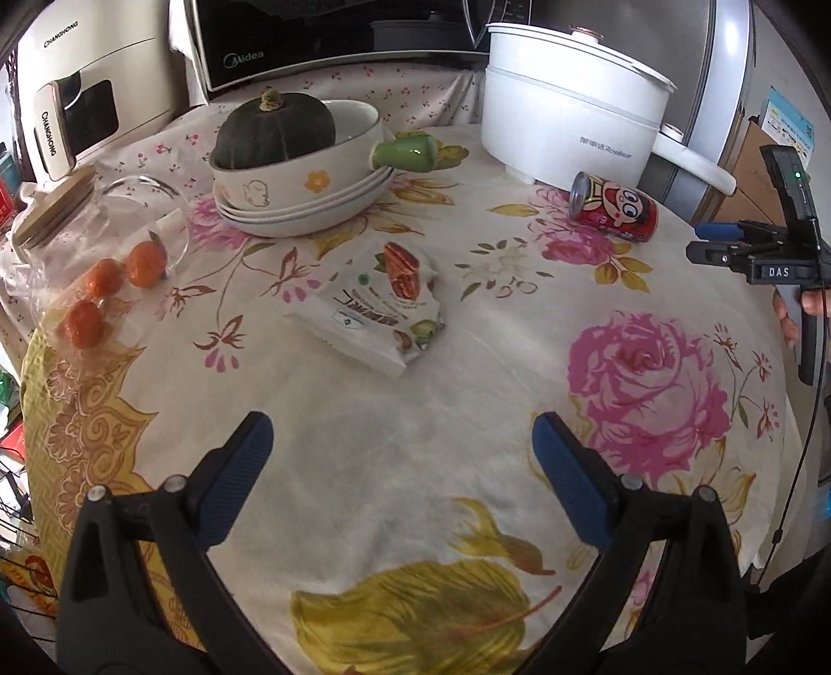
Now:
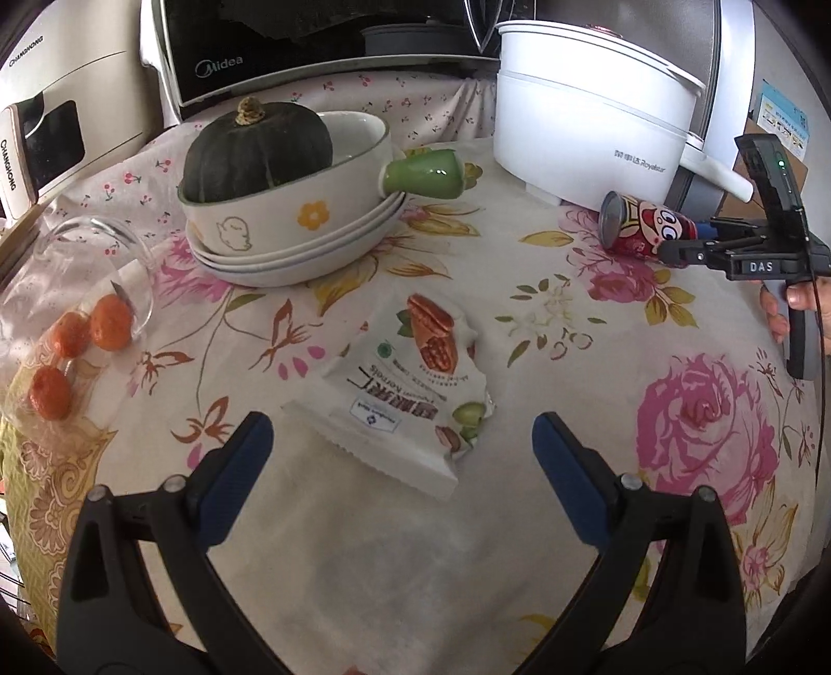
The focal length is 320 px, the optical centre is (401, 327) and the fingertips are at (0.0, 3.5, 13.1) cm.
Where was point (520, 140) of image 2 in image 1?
[502, 129]
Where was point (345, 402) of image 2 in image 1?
[330, 311]
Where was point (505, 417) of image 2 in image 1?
[453, 336]
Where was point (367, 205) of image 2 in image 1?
[360, 175]
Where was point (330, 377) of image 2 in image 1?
[321, 295]
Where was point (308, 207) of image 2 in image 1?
[314, 175]
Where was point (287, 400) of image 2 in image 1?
[288, 312]
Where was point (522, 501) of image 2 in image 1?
[458, 399]
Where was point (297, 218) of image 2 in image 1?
[304, 183]
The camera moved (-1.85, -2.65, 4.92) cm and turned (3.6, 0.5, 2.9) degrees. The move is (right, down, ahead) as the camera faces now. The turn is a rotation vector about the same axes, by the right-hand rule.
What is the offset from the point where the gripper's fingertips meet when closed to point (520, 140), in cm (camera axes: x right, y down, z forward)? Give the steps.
Same point in image 1: (502, 129)
Lens distortion: too large to triangulate
Depth: about 25.1 cm
Right of the camera: about 11.3 cm
Down from the camera: about -17.6 cm
From the fingertips = (right, down, depth) - fingertips = (11.3, -17.6, 25.1) - (0.0, 3.5, 13.1) = (11.3, -21.1, 12.0) cm
Would closing now pinch that exact spot? no
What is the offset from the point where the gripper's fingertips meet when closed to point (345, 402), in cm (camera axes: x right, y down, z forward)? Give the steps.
Same point in image 1: (330, 311)
Lens distortion: small
Without the rotation = (330, 311) rotated by (-3.6, -0.5, -2.9) degrees = (327, 335)
Parallax in y = 335 - 402 = -67 px
Pixels from centre = 335 - 327 = 8 px
Depth = (focal length * move down - pixels from centre * move ahead) / parallax = (320 * (-2.65) - 8 * 4.92) / (-67) = (-848 - 39.36) / (-67) = -887.36 / (-67) = 13.2 cm
Right of the camera = (x - centre x) * depth / focal length = (345 - 401) * 13.2 / 320 = -2.3 cm
Down from the camera = (y - centre y) * depth / focal length = (402 - 327) * 13.2 / 320 = 3.1 cm
From the fingertips = (right, down, depth) - fingertips = (-2.3, 3.1, 13.2) - (0.0, 3.5, 13.1) = (-2.3, -0.4, 0.1) cm
Would closing now pinch that exact spot? maybe
